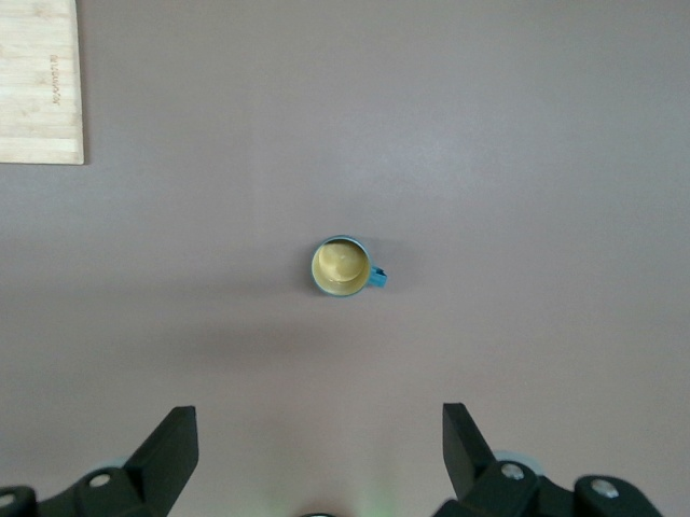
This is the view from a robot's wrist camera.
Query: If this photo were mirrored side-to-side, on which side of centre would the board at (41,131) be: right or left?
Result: right
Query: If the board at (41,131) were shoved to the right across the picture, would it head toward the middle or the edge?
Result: the middle
